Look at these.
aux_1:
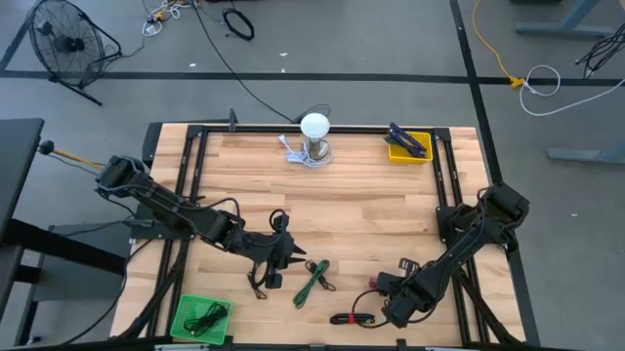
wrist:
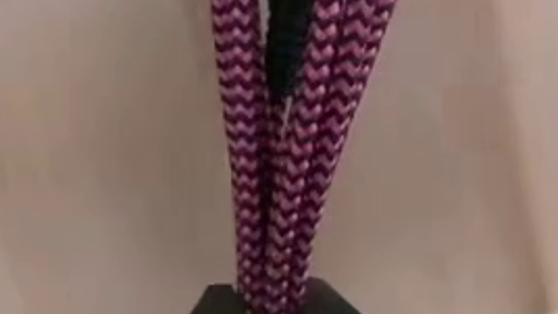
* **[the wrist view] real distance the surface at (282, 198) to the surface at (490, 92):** 4.7 centimetres
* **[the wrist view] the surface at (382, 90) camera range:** 11.8 centimetres
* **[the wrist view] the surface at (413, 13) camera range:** 11.6 centimetres
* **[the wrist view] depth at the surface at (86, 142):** 11.5 centimetres
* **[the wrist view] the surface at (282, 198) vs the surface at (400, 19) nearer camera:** the surface at (282, 198)
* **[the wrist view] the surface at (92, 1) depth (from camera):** 11.1 centimetres
